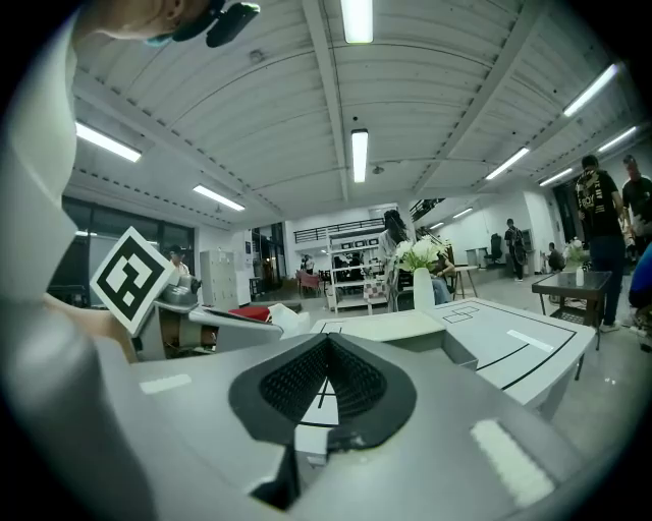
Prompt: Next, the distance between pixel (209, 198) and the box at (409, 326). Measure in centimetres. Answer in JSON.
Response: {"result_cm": 397.2}

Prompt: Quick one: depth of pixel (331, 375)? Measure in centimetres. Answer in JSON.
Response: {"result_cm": 9.7}

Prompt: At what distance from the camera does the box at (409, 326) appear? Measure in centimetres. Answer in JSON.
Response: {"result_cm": 34.5}

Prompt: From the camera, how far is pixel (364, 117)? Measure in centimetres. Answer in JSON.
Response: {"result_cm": 153.1}

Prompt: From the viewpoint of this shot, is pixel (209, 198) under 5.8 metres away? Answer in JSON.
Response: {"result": true}

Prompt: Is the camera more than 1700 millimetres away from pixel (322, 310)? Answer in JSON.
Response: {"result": true}

